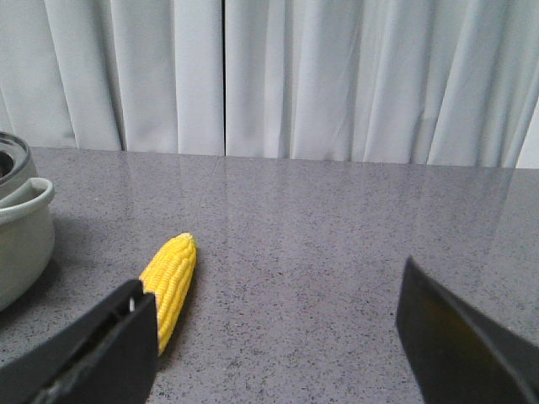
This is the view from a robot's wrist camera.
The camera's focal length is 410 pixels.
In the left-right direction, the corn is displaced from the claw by 10.1 centimeters to the left.
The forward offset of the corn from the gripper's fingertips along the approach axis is 24.8 centimeters.
